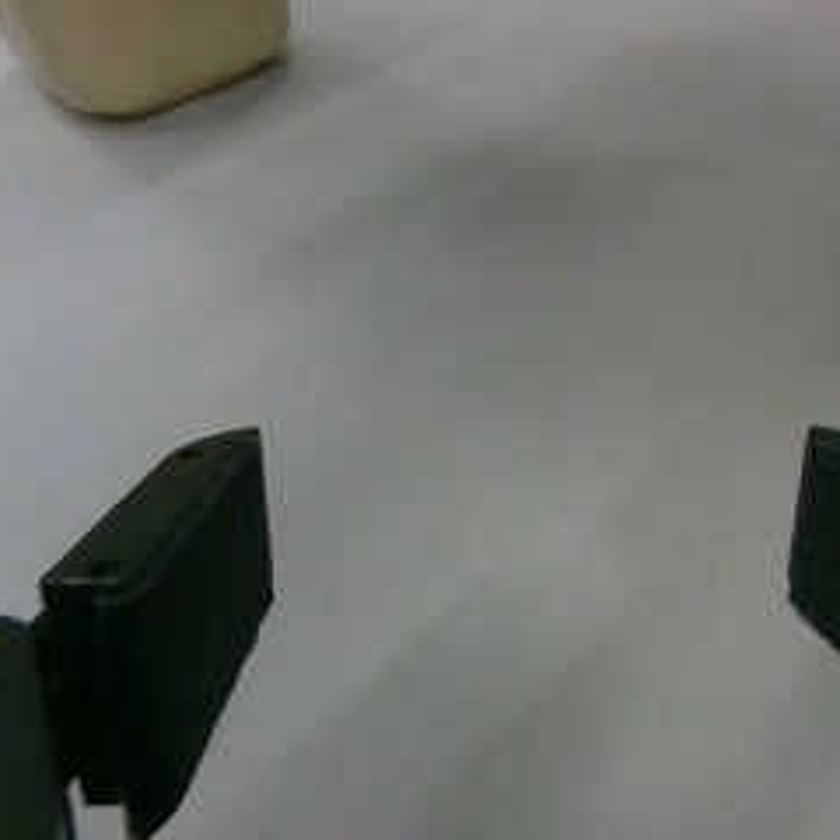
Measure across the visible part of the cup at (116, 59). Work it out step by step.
Physical size ≈ 7.9 cm
Edges: (19, 59), (274, 59)
Size in pixels = 274 - 19 = 255 px
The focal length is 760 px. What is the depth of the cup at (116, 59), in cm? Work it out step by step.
Distance = focal length · physical size / size in pixels = 760 · 7.9 / 255 = 23.5 cm
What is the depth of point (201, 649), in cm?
7.5
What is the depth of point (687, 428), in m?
0.165
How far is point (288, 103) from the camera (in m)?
0.255
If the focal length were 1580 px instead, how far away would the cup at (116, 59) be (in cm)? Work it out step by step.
Distance = focal length · physical size / size in pixels = 1580 · 7.9 / 255 = 48.9 cm
